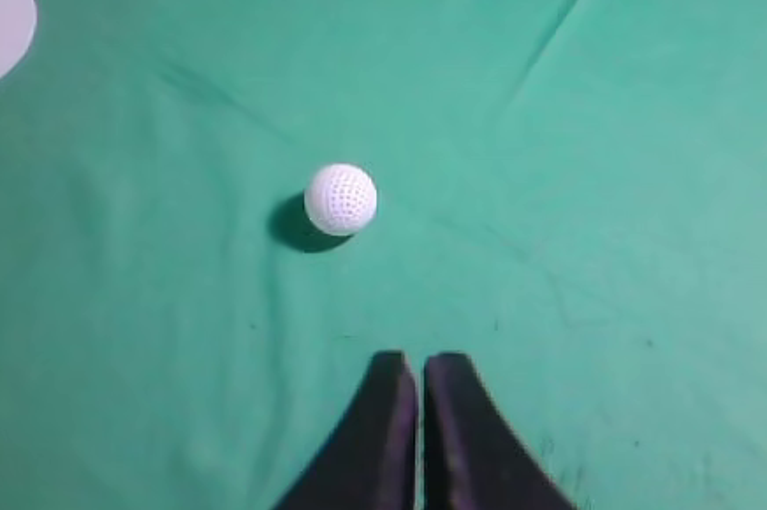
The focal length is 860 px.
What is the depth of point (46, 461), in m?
0.434
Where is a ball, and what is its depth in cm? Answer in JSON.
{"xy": [342, 190], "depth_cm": 46.8}
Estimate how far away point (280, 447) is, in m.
0.430
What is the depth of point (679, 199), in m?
0.497
